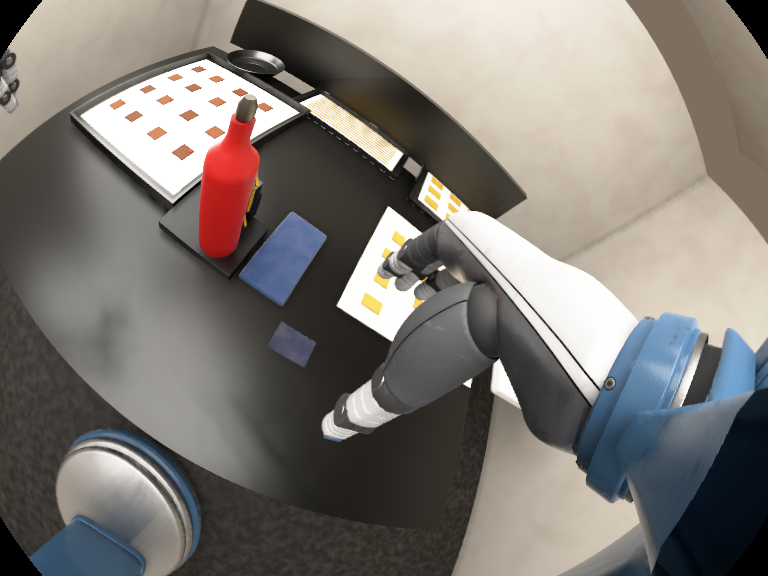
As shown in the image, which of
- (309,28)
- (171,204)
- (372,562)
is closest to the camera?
(171,204)

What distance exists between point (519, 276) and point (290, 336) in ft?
1.739

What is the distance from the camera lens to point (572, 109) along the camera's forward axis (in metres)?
1.182

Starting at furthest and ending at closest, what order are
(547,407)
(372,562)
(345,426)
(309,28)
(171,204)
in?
(372,562)
(309,28)
(171,204)
(345,426)
(547,407)

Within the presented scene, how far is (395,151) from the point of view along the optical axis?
1.083 meters

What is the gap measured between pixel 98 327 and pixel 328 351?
51.2cm

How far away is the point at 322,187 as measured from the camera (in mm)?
772

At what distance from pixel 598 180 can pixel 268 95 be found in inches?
84.92

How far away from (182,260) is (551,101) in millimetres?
2044

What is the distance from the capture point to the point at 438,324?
4.12 inches

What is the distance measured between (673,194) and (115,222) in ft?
10.189

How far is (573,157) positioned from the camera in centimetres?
142.5

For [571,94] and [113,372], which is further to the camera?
[571,94]

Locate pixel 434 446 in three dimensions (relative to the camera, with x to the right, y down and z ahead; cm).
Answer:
(13.7, 42.9, 63.4)

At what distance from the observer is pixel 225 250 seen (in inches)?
18.86

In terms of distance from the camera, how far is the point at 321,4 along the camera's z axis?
1058 millimetres

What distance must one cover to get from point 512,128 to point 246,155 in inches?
71.01

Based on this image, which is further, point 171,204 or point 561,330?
point 171,204

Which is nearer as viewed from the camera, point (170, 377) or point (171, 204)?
point (170, 377)

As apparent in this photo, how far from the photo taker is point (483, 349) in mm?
99

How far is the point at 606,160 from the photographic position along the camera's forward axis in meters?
1.315

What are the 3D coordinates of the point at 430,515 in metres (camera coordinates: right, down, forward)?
(0.124, 0.608, 0.532)

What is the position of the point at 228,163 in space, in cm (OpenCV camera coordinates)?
(-21.7, -17.4, 30.5)
